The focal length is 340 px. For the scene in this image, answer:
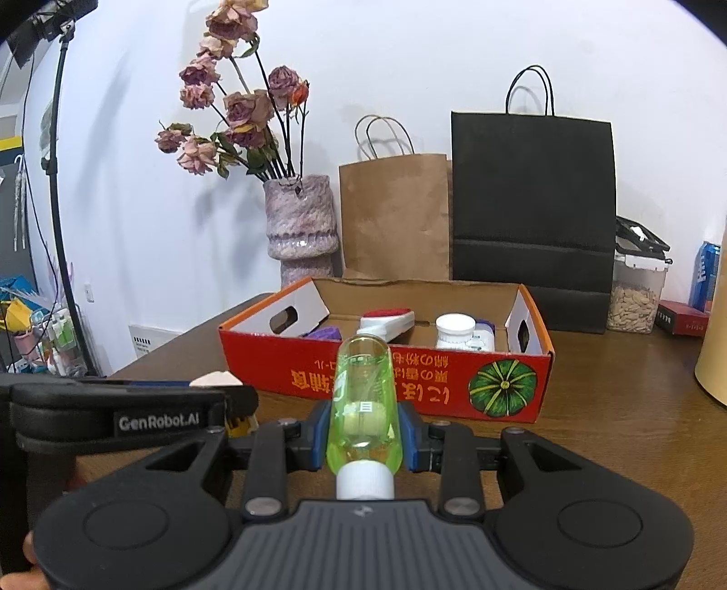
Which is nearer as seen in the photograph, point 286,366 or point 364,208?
point 286,366

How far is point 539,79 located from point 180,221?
36.96 inches

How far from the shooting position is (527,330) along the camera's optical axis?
348 millimetres

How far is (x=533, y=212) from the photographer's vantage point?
42.7 centimetres

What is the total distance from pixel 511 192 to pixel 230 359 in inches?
17.18

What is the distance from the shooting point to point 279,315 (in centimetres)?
47.2

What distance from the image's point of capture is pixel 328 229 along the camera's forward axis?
0.59 metres

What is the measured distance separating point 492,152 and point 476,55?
237 mm

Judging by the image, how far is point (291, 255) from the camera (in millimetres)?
576

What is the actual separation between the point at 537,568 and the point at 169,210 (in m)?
1.06

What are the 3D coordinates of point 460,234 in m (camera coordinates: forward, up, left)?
(0.478, 0.139, -0.141)

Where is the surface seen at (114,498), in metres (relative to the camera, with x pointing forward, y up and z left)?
(0.047, -0.034, 0.050)

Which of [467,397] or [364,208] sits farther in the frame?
[364,208]

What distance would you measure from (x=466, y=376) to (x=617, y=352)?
0.29 metres

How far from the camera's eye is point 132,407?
3.53 inches

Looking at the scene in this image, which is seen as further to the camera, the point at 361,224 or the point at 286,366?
the point at 361,224

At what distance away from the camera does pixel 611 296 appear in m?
0.43

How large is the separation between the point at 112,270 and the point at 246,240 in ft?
2.53

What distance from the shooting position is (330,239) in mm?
600

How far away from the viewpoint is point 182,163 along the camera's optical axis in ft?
1.54

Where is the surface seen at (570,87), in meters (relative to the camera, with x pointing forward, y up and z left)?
(0.399, 0.426, -0.363)

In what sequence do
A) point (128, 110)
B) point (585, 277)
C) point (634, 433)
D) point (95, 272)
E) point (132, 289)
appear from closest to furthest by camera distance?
point (634, 433)
point (585, 277)
point (128, 110)
point (132, 289)
point (95, 272)

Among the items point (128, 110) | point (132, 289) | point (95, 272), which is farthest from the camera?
point (95, 272)
